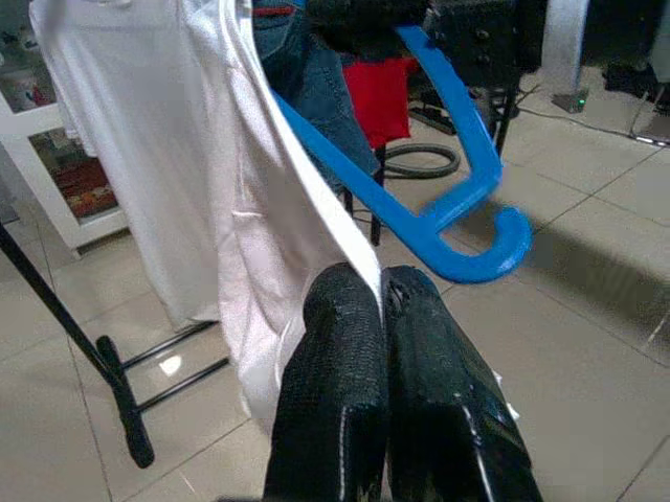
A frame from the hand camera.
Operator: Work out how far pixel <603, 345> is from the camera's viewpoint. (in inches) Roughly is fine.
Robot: Roughly 42 inches from the viewpoint.
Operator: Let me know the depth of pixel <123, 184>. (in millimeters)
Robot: 824 millimeters or so.
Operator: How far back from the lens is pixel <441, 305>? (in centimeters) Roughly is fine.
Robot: It's about 8 centimeters away.
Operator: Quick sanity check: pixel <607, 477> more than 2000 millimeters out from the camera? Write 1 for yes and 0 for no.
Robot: 0
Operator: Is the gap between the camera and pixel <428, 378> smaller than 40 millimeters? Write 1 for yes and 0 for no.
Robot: 0
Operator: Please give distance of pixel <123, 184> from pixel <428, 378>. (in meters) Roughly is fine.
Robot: roughly 0.89 meters
